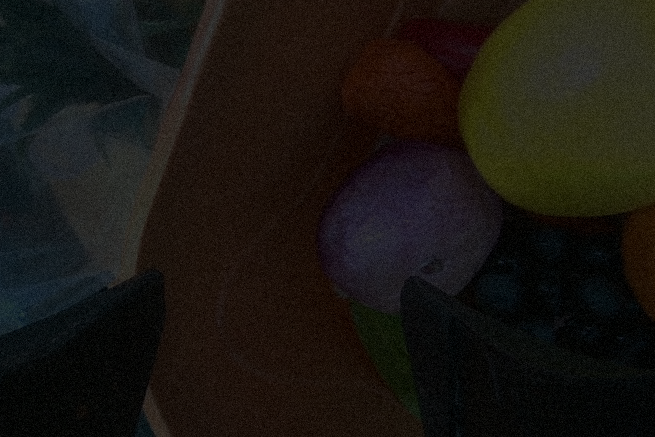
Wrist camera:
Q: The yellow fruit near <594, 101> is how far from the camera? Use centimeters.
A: 11.9 centimeters
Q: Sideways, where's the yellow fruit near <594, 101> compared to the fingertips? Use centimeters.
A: right 8.8 centimeters
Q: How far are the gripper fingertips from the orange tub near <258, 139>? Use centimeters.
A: 5.3 centimeters
